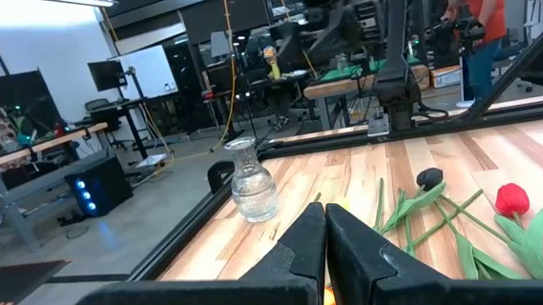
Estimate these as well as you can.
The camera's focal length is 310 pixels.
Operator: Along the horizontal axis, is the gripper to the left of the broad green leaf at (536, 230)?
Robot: Yes.
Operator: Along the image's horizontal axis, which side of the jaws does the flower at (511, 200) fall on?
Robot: Right.
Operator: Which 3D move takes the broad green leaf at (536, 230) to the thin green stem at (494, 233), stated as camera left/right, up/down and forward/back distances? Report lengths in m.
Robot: 0.025 metres to the left, 0.009 metres down and 0.030 metres forward.
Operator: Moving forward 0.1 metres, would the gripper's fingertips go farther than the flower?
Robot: No.
